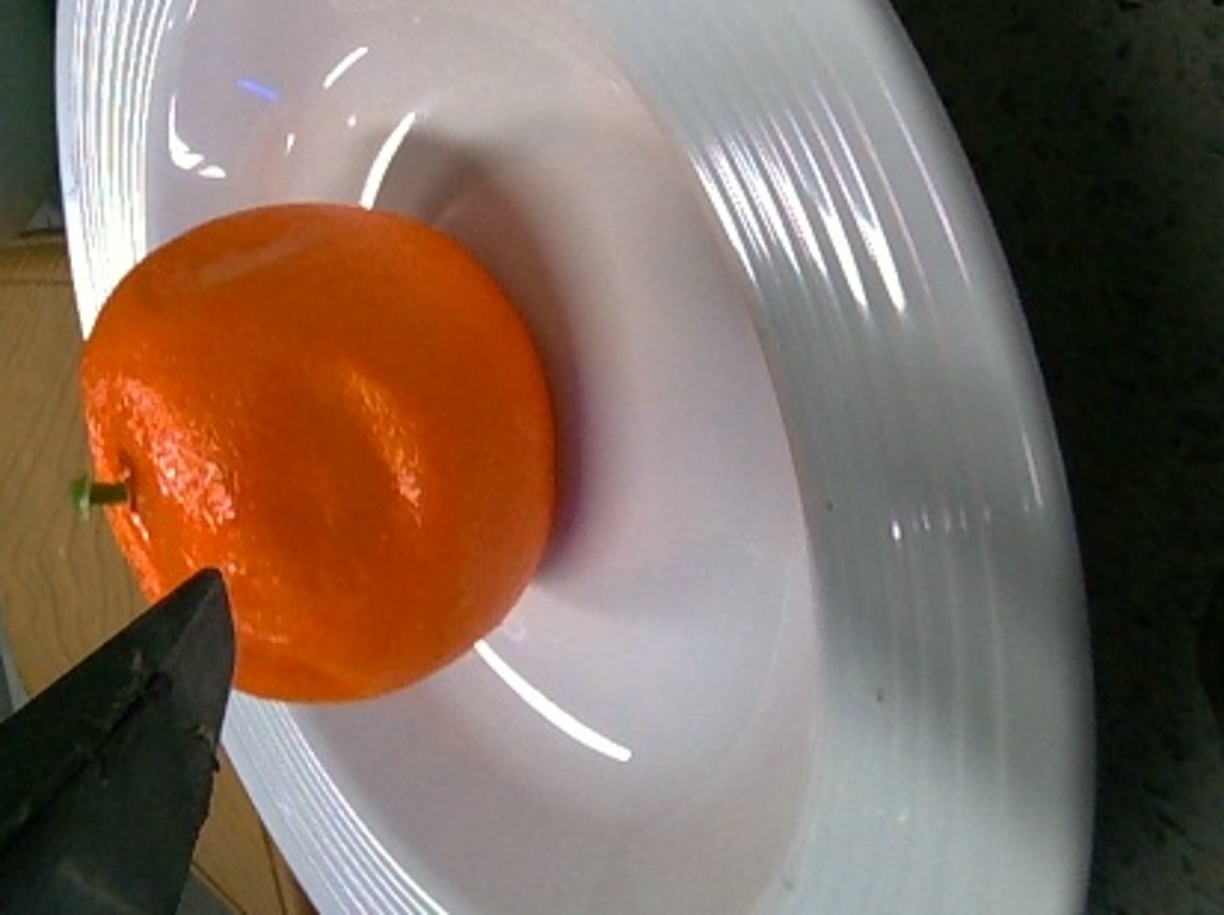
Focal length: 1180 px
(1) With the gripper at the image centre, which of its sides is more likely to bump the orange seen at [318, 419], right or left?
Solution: Left
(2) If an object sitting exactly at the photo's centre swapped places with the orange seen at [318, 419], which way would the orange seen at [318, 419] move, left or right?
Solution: Right
